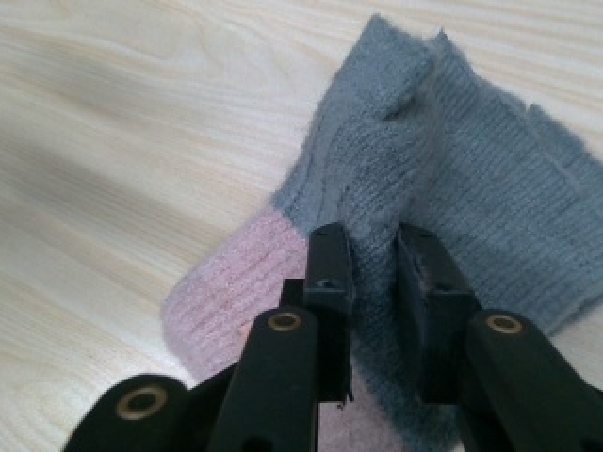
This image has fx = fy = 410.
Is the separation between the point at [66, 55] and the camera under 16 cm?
no
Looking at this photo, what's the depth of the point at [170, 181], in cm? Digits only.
18.7
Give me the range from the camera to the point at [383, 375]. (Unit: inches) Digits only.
3.3
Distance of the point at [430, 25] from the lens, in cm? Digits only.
17.6
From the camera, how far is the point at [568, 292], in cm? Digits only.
11.4
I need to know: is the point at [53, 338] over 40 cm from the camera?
no
